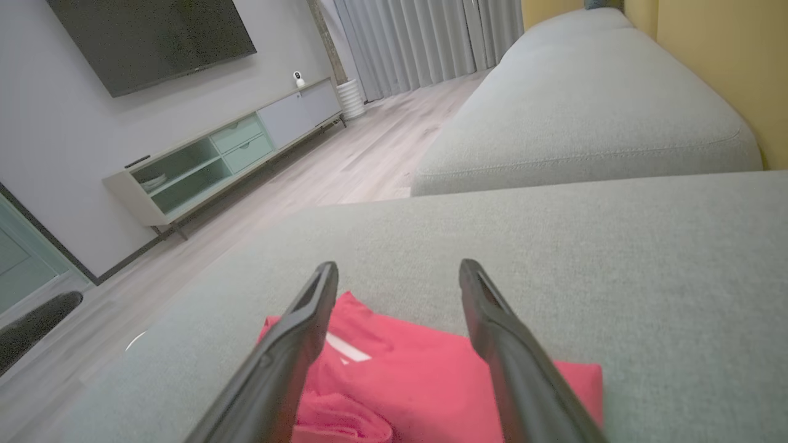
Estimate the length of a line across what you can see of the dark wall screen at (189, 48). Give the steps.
Real span ≈ 120.9 cm
Edges: (79, 48), (255, 48)
Span in the image = 255 - 79 = 176 px
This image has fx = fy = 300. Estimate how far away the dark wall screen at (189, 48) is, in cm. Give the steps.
Depth = focal length × real span / span in the image = 300 × 120.9 / 176 = 206.1 cm
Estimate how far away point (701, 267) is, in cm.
20.2
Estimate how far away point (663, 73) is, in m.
0.60
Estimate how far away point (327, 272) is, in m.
0.10
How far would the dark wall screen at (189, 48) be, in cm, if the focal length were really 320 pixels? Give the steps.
Depth = focal length × real span / span in the image = 320 × 120.9 / 176 = 219.8 cm
